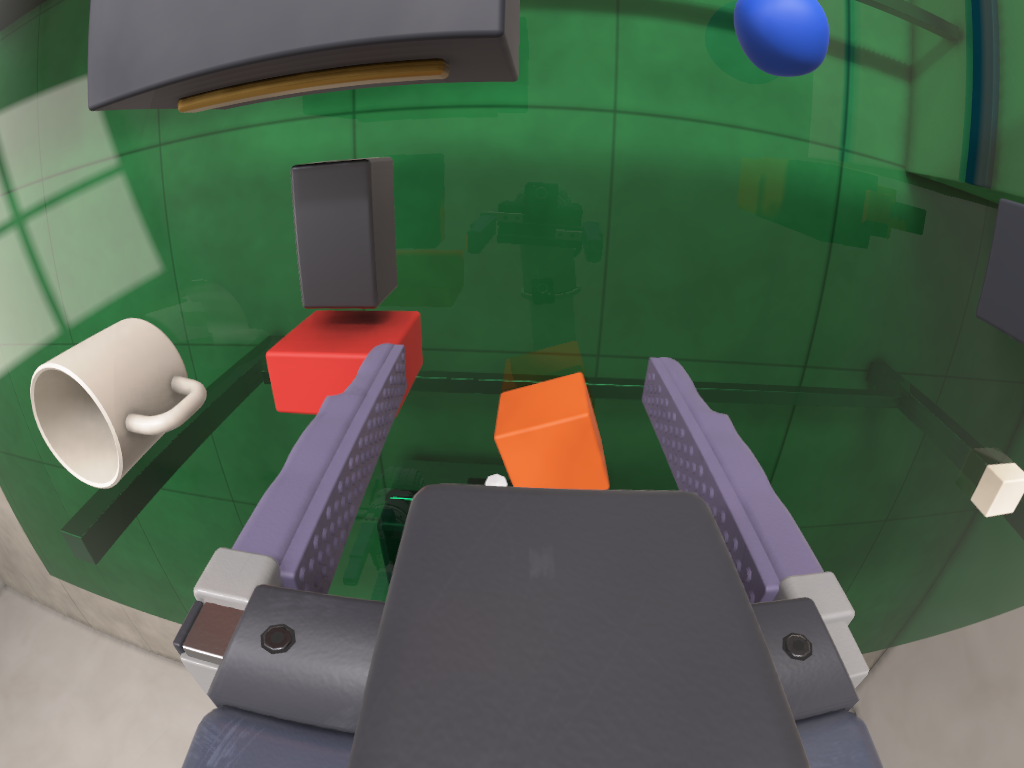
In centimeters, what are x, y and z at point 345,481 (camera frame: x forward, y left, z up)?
(10.5, 3.6, -2.1)

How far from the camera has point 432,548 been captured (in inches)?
1.64

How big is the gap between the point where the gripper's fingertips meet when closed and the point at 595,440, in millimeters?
97

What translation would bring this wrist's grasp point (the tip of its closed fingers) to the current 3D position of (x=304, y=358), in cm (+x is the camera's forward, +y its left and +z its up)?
(1.6, 8.5, 0.6)

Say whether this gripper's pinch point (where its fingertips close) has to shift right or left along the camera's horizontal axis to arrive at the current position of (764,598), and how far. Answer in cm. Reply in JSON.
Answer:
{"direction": "right", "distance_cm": 4.0}

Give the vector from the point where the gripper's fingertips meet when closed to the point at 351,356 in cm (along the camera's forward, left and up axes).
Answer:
(1.5, 6.5, 0.7)

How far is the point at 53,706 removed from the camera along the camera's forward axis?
1.403m

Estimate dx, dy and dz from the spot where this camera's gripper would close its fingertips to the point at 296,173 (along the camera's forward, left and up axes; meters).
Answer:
(0.004, 0.088, 0.078)

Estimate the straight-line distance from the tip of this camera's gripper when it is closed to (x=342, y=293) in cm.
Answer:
8.4

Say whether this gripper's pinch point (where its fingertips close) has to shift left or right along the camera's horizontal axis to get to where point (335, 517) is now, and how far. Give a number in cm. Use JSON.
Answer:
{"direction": "left", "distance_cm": 4.1}

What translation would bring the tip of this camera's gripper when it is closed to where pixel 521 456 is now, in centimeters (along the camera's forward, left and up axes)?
(9.0, 0.0, -4.1)

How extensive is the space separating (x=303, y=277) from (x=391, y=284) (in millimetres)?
39

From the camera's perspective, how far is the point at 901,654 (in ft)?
4.857

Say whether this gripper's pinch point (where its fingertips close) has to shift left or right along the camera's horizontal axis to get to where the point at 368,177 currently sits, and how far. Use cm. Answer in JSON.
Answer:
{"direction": "left", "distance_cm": 5.8}

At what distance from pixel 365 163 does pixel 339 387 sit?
0.283 ft

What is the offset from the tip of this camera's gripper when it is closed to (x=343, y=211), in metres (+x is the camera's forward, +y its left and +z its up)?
(0.010, 0.069, 0.062)

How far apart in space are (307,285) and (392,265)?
39 millimetres

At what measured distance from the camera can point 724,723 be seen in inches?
1.06

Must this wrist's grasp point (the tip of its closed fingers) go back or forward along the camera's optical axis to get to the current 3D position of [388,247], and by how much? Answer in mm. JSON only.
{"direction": "forward", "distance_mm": 36}

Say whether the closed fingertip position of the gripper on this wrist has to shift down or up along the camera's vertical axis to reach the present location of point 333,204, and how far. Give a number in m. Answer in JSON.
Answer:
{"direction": "up", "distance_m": 0.065}
